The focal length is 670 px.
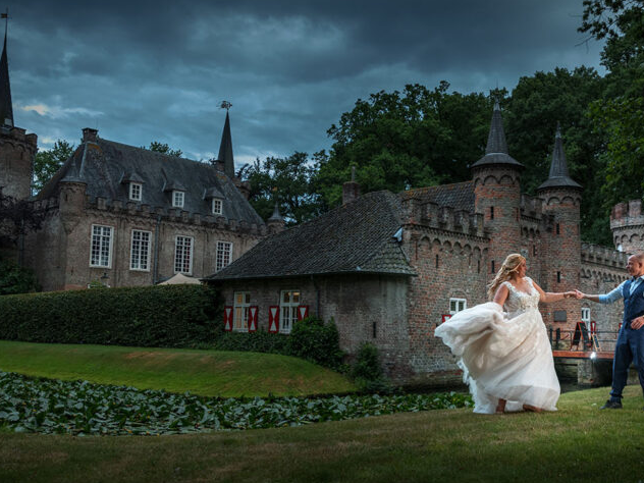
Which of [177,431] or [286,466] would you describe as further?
[177,431]

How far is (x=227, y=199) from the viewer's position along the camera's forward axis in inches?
1964

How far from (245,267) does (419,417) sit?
72.3ft

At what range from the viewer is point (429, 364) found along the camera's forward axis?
25683mm

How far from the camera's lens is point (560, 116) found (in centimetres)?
4109

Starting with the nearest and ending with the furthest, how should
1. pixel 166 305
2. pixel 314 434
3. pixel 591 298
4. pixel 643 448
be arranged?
pixel 643 448 < pixel 314 434 < pixel 591 298 < pixel 166 305

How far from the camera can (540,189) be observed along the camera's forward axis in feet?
107

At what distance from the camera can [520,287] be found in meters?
8.34

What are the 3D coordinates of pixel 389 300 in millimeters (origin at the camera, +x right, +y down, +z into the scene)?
(2535, 2187, 24800)

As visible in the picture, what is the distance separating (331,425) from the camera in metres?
8.40

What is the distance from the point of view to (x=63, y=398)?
15.0m

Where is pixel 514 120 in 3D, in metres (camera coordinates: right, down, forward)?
(12.60, -7.93, 43.12)

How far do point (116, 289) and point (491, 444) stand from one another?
27.4 m

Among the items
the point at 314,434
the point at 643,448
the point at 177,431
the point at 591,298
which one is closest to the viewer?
the point at 643,448

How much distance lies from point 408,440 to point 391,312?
1851 cm

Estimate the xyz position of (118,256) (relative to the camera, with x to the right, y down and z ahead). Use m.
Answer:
(-12.33, 0.92, 42.34)

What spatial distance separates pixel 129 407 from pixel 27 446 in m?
7.60

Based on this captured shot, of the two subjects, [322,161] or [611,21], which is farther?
[322,161]

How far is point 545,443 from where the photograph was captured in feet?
18.8

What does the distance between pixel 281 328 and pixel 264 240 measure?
6.52m

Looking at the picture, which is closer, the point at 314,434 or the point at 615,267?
the point at 314,434

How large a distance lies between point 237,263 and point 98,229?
46.5 feet

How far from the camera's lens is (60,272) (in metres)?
40.4
